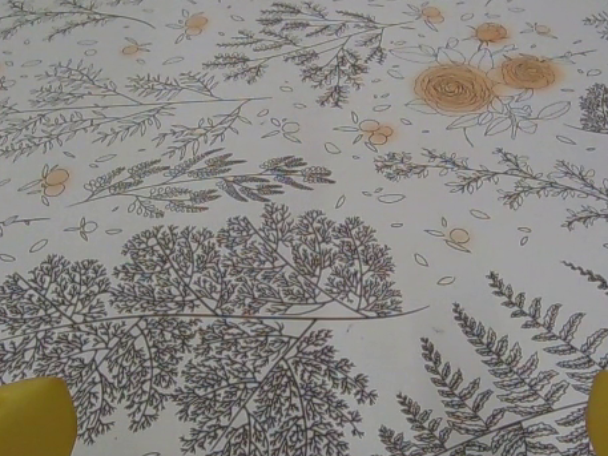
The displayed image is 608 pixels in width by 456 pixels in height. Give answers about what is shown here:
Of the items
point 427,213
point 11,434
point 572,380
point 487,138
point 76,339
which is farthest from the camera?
point 487,138

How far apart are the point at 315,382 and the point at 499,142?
137 mm

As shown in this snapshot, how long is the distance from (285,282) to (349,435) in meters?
0.06

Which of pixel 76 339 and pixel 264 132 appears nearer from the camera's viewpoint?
pixel 76 339

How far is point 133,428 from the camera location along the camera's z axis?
0.17 m

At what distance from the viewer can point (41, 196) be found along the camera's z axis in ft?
0.75

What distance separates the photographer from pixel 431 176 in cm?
22.2

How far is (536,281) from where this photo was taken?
187 mm

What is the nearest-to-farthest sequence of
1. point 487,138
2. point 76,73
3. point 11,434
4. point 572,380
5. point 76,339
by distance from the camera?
point 11,434 → point 572,380 → point 76,339 → point 487,138 → point 76,73

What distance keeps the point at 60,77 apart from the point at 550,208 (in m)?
0.25

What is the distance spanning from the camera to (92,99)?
0.877ft

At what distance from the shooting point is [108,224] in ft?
0.71

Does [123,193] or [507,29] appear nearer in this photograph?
[123,193]

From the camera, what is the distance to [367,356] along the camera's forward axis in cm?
17.5

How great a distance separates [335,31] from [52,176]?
169 millimetres

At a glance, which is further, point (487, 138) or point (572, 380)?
point (487, 138)

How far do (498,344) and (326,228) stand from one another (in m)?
0.08

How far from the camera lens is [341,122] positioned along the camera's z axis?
0.24 metres

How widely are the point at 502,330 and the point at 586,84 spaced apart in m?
0.15

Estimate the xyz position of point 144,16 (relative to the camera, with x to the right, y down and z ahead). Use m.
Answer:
(-0.097, -0.129, 0.313)

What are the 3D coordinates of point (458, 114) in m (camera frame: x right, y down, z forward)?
(0.074, -0.054, 0.244)

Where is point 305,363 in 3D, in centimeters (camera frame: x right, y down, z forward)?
(0.1, 4.5, 17.5)

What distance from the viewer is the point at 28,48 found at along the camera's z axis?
299 mm
